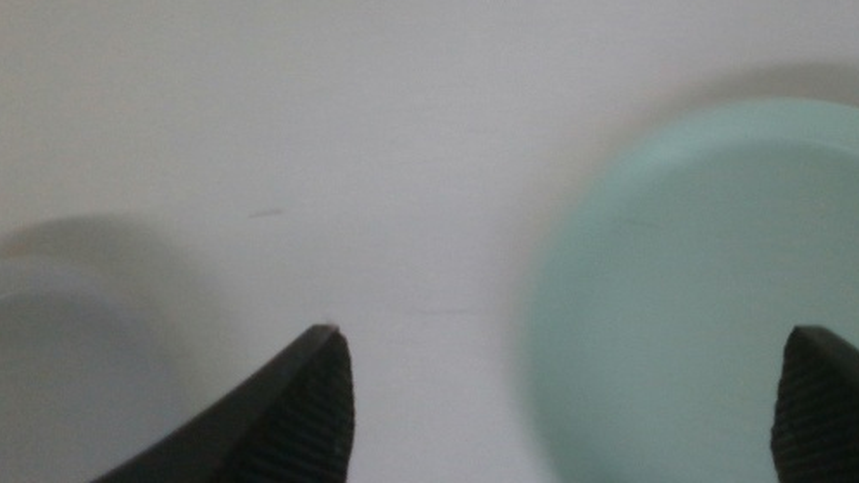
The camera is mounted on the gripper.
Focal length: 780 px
If the robot grabbed at the view's centre and missed the mint green bowl near [773, 285], on which side of the mint green bowl near [773, 285] did that attempt land, right or left?
=> left
If the robot turned its wrist camera as little as possible so that the grey bowl near [49, 363] ended up dead centre, would it turn left or right?
=> left
Say someone nudges the mint green bowl near [773, 285] straight away from the middle of the picture. Would it slide right or left?
=> right
